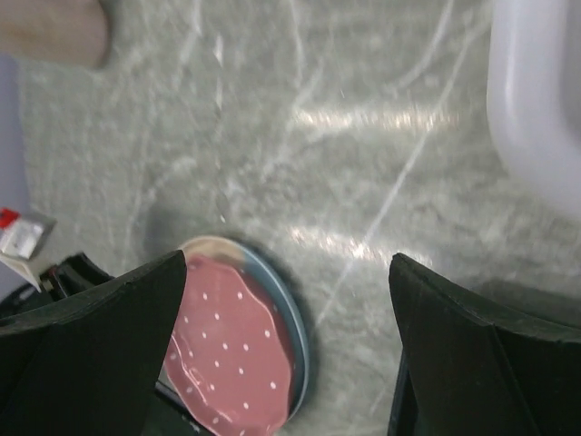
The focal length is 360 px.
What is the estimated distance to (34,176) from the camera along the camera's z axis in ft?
2.07

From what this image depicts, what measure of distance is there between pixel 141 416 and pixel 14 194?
0.74 meters

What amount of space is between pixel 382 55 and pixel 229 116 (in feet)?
0.51

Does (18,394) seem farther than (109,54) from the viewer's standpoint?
No

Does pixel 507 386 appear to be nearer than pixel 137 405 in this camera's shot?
Yes

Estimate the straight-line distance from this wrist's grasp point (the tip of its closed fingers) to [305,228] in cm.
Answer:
16.1

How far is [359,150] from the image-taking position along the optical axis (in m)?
0.27

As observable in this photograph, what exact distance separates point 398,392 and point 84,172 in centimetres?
50.4

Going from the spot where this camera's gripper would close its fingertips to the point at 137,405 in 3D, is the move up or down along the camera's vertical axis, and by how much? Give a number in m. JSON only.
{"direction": "down", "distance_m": 0.039}

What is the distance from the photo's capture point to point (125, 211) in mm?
471

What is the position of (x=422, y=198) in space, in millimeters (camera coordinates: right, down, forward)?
(88, -12, 249)

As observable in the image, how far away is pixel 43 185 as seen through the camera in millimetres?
613

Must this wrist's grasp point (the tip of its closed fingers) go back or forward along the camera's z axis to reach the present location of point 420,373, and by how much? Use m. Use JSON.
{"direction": "back", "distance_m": 0.039}

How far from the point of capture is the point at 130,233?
474mm

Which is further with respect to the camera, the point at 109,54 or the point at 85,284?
the point at 109,54

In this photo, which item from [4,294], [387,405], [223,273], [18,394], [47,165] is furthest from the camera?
[4,294]

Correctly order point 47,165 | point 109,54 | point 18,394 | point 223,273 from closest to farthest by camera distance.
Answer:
1. point 18,394
2. point 223,273
3. point 109,54
4. point 47,165

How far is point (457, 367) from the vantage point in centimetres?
8.3

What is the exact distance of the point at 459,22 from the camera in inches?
8.62

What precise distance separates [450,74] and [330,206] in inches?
5.01

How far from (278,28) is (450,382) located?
291 mm

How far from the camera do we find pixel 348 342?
0.30 m

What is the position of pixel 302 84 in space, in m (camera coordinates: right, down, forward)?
(0.004, -0.107, 0.289)

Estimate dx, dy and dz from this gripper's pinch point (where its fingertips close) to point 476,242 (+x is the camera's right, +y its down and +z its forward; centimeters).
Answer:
(12.3, -0.2, 8.4)

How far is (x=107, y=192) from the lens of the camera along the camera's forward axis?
49.0 cm

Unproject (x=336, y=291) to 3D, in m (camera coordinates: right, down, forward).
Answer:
(0.033, 0.063, 0.301)

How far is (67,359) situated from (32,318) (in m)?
0.01
